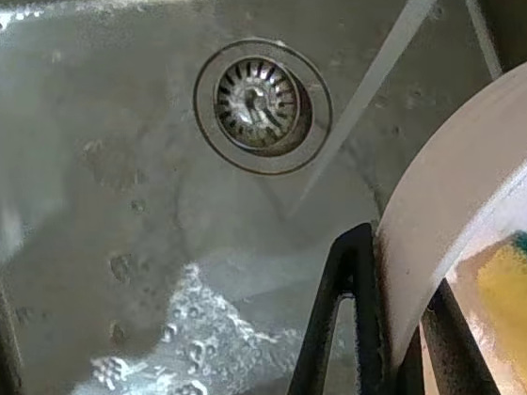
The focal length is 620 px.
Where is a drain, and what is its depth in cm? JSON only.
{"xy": [263, 105], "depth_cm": 52.0}
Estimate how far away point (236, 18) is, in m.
0.522
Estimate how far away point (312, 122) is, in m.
0.531
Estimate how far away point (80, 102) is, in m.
0.471
